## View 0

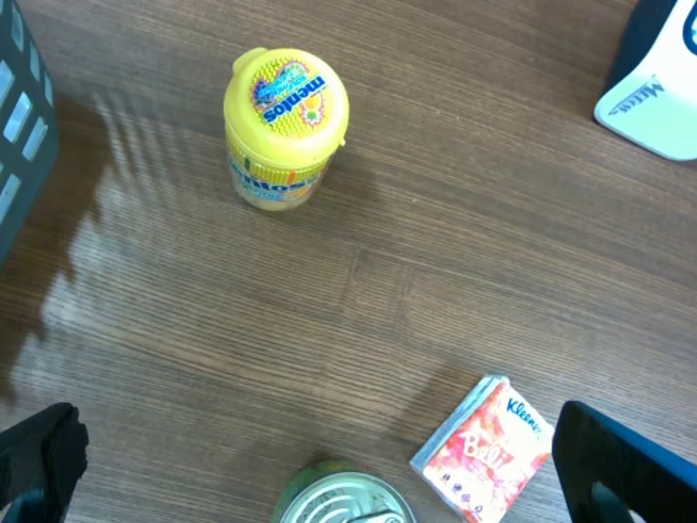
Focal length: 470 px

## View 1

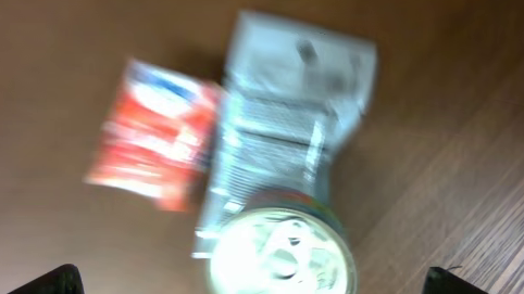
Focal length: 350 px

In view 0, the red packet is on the right.
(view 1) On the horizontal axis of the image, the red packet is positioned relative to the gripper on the left.
